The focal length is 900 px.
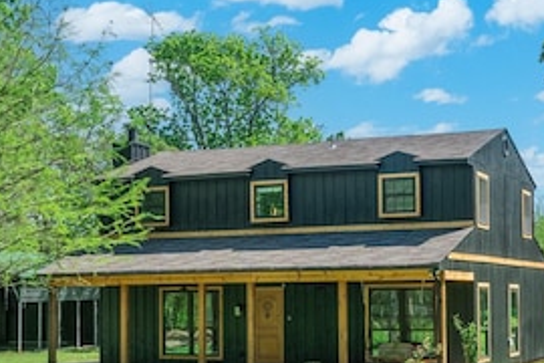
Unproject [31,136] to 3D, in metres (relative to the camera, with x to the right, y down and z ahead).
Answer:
(-4.01, -0.73, 15.60)

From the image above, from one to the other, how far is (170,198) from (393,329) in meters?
7.96

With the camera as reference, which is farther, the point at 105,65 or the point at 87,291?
the point at 87,291

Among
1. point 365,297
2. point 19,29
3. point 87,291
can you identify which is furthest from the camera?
point 87,291

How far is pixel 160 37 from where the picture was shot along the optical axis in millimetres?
52909

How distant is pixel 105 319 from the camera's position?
25363mm

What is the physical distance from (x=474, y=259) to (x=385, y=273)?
10.4 ft

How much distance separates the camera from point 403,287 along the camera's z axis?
21.3m

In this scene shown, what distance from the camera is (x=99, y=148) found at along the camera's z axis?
54.9 ft

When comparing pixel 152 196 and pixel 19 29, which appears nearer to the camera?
pixel 19 29

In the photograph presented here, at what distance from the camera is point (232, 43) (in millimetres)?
52469

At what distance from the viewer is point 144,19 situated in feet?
151

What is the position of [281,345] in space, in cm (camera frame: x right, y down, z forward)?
(24, 420, 2282)

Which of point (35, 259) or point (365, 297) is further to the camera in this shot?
point (365, 297)

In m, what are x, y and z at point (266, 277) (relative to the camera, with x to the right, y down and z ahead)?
(-0.10, 2.17, 20.32)

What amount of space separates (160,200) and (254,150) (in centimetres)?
325

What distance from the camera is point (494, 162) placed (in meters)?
23.9

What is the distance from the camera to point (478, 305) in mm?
21533

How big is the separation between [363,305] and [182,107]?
1293 inches

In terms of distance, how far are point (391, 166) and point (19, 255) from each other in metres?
9.53

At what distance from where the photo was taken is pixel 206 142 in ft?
170

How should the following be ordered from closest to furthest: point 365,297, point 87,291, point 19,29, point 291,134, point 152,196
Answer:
1. point 19,29
2. point 365,297
3. point 152,196
4. point 87,291
5. point 291,134

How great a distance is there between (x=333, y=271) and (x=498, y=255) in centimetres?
604
